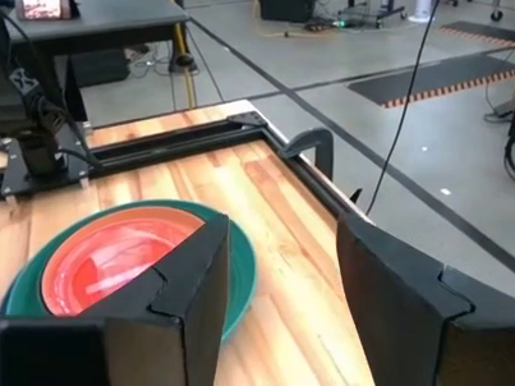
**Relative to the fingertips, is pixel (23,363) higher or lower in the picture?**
lower

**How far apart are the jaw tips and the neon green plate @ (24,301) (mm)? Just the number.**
400

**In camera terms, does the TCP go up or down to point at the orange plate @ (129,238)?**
down

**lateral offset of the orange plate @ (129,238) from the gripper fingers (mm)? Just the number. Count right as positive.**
-156

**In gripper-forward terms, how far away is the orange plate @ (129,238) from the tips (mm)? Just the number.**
333

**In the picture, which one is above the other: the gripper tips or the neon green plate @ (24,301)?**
the gripper tips

